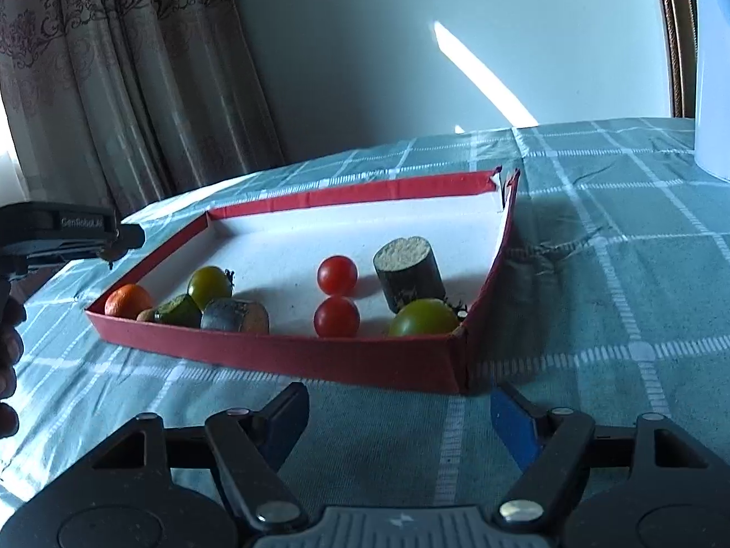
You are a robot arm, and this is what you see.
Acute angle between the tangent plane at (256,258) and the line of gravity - 89 degrees
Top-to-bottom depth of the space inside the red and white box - 3 centimeters
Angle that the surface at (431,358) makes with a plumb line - 3 degrees
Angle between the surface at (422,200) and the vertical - 22 degrees
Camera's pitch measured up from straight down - 61 degrees
